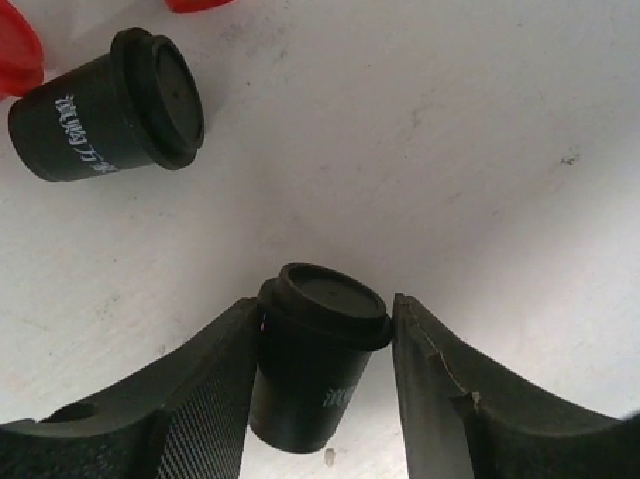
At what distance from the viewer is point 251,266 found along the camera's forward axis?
16.4cm

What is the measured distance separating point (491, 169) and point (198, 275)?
0.301ft

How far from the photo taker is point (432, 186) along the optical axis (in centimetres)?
16.2

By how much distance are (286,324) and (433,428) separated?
54 millimetres

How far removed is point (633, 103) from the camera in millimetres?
159

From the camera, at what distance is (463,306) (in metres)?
0.164

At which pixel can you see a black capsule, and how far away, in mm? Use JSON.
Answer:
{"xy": [312, 358], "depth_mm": 136}

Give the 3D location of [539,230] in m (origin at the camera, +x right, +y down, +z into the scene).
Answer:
(0.065, -0.003, 0.162)

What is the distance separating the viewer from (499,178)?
0.530 ft

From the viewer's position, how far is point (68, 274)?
0.544ft

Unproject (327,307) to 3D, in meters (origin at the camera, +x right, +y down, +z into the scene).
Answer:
(0.002, 0.017, 0.134)

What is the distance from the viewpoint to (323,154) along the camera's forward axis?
16.2cm

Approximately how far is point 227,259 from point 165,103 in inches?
2.00

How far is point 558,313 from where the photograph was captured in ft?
0.534

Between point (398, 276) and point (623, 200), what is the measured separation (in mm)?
70

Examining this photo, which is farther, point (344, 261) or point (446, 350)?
point (344, 261)

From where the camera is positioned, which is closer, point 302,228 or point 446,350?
point 446,350

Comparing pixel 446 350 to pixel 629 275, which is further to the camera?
pixel 629 275
